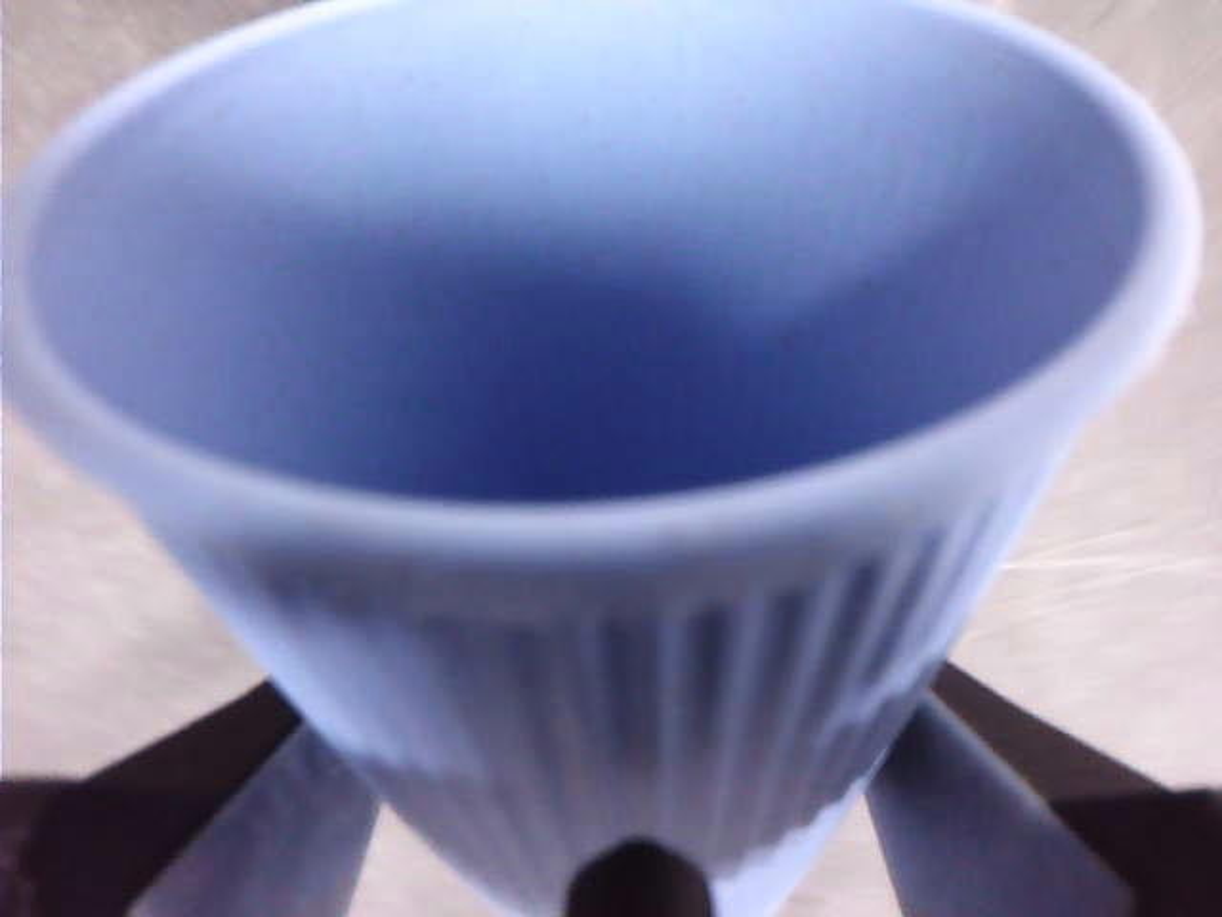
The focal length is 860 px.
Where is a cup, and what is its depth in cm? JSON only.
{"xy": [596, 377], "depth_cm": 14.3}
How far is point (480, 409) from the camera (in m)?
0.138
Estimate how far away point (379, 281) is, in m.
0.116
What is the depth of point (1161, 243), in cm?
7.8
